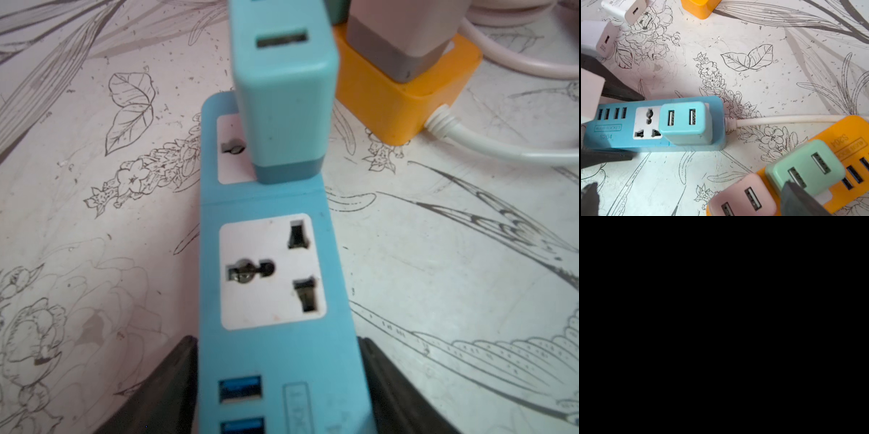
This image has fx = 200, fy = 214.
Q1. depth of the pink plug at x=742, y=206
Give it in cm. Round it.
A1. Approximately 14cm.

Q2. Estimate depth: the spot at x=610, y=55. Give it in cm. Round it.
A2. Approximately 28cm.

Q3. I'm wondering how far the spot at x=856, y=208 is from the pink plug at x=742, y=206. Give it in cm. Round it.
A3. Approximately 13cm.

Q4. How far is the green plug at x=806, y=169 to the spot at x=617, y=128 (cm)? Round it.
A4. Approximately 18cm.

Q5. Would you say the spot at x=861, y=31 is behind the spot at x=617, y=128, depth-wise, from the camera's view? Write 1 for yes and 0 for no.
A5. 1

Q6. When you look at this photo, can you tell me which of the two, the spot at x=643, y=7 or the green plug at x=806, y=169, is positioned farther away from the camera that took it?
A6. The spot at x=643, y=7.

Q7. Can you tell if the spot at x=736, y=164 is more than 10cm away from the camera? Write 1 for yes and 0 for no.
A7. 1

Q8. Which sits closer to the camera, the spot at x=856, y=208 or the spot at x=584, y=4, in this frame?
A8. The spot at x=856, y=208.

